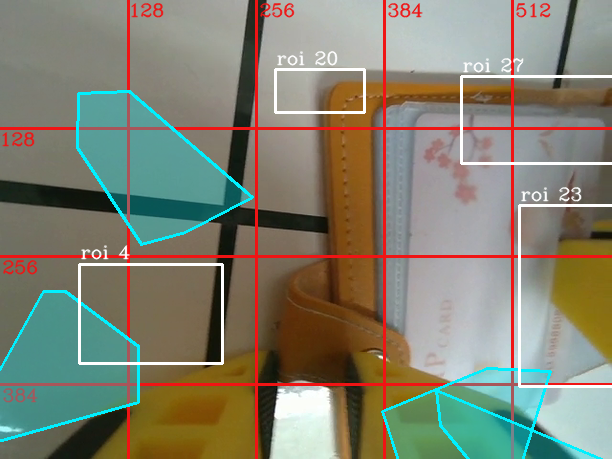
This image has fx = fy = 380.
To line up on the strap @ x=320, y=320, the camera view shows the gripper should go up.
